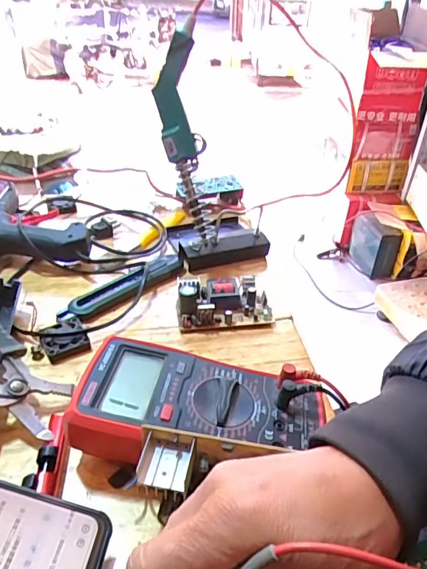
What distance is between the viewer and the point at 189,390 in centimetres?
34.0

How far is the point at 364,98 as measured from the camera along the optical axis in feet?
4.483

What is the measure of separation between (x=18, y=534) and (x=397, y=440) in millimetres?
212

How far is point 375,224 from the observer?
1.517 m

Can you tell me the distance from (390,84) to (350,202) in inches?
14.90

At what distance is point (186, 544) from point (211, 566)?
0.013 m

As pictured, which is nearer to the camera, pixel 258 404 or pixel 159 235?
pixel 258 404

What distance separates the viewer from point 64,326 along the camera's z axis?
440 millimetres

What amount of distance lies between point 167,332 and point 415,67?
1.248 meters

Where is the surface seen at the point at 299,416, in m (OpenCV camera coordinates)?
(0.064, 0.098, 0.337)

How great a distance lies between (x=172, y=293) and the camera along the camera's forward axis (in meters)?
0.513

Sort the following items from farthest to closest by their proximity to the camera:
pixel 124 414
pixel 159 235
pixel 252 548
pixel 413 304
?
pixel 413 304, pixel 159 235, pixel 124 414, pixel 252 548

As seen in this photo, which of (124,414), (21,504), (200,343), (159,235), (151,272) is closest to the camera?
(21,504)

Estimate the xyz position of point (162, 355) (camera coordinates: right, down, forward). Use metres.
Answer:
(-0.041, 0.057, 0.365)

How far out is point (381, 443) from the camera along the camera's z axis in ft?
0.770

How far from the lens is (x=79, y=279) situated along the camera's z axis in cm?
52.1

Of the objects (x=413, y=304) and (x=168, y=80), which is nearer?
(x=168, y=80)

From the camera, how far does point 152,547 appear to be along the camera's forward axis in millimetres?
196

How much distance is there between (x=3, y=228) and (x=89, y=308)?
15.9 cm

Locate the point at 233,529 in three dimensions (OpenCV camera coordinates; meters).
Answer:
(0.008, 0.103, 0.191)

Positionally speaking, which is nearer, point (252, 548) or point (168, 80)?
point (252, 548)

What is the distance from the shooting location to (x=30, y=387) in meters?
0.364

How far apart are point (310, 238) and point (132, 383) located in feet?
4.592
